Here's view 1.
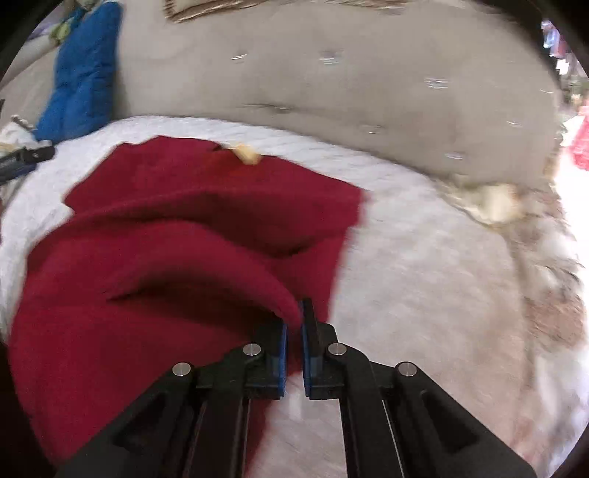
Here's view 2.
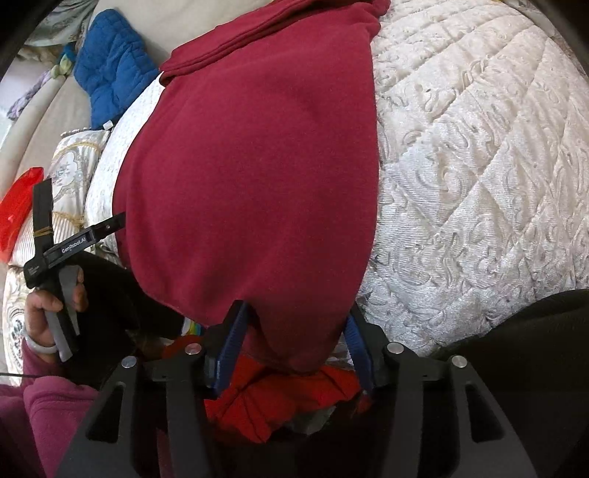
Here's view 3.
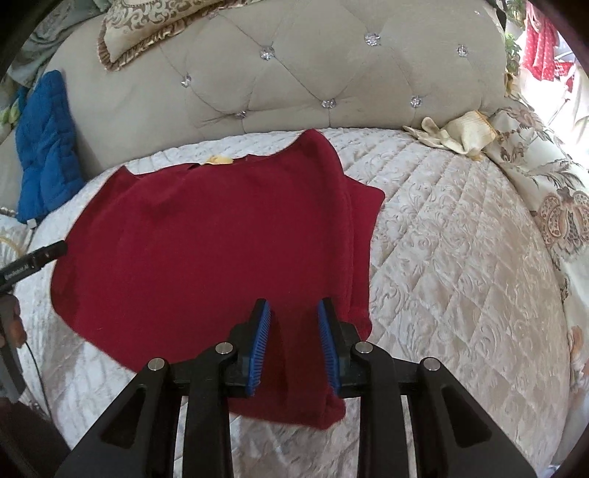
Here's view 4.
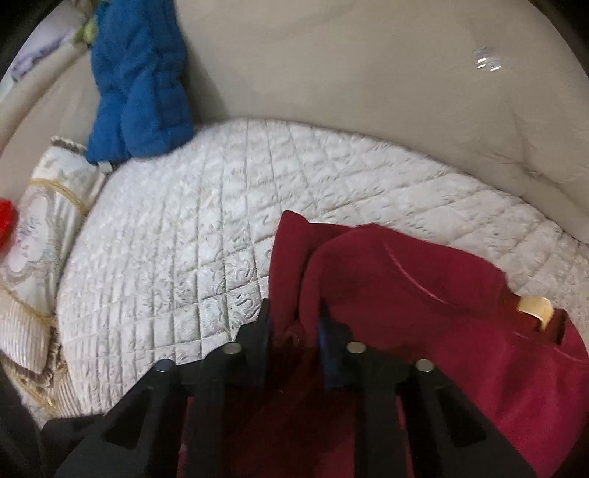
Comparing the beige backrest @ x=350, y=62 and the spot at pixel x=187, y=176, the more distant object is the spot at pixel x=187, y=176.
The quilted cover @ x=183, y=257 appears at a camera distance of twenty-two centimetres.
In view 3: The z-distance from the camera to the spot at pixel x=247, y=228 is nineteen centimetres.
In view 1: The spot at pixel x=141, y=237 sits sixteen centimetres from the camera.
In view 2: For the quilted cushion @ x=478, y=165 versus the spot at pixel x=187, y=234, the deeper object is the spot at pixel x=187, y=234.
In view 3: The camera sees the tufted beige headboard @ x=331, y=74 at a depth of twenty-seven centimetres.
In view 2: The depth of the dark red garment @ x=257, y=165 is twelve centimetres.
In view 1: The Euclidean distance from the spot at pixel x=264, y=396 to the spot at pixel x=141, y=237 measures sixteen centimetres.
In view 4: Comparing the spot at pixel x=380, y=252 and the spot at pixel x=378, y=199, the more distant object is the spot at pixel x=378, y=199.
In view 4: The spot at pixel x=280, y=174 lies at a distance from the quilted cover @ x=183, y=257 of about thirteen centimetres.
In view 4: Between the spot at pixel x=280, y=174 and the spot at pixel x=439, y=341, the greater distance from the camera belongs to the spot at pixel x=280, y=174.
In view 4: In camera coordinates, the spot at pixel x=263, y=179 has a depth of twenty-four centimetres.
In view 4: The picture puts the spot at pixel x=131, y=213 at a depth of twenty-nine centimetres.
